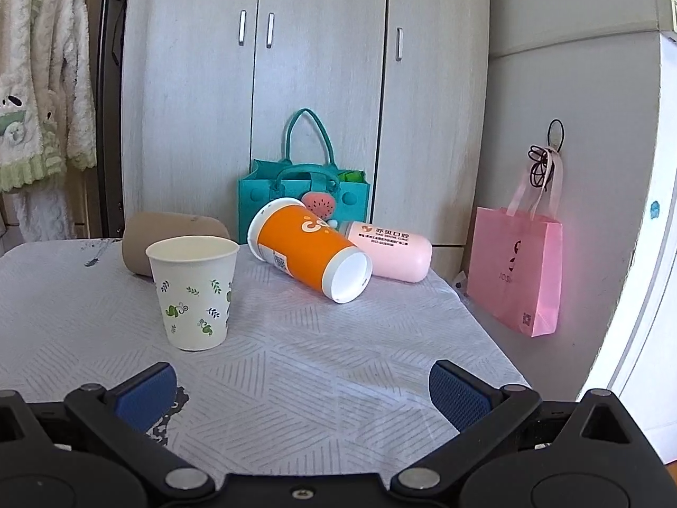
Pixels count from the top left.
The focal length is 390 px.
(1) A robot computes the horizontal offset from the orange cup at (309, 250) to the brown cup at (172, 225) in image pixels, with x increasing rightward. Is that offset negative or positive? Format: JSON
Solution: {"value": "negative"}
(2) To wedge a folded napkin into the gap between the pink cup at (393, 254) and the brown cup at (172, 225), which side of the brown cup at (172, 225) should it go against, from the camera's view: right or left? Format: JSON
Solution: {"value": "right"}
